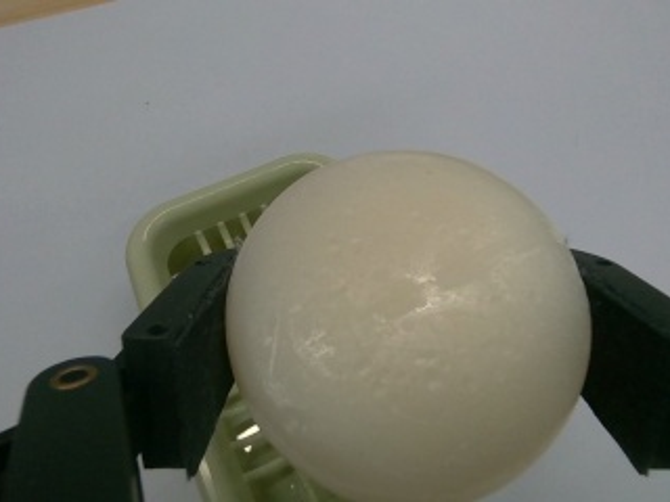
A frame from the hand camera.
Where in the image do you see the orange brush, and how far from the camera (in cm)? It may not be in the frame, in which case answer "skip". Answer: skip
